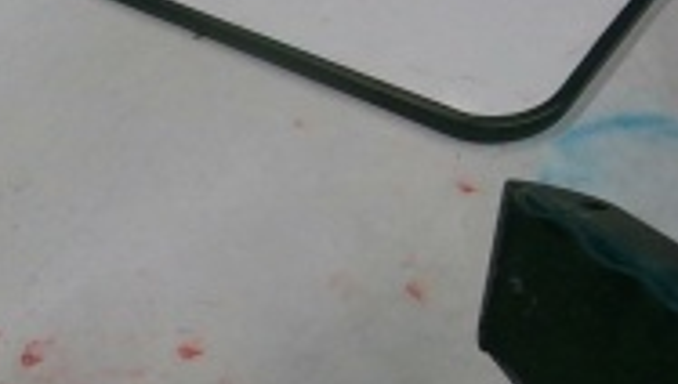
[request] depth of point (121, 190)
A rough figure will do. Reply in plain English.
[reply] The picture puts point (121, 190) at a depth of 177 millimeters.
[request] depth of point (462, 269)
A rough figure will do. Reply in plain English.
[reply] The picture puts point (462, 269) at a depth of 163 millimeters.
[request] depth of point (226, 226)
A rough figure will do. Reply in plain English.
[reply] The picture puts point (226, 226) at a depth of 170 millimeters.
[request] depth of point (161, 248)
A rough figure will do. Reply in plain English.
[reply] The picture puts point (161, 248) at a depth of 166 millimeters.
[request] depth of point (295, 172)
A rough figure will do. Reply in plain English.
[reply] The picture puts point (295, 172) at a depth of 180 millimeters.
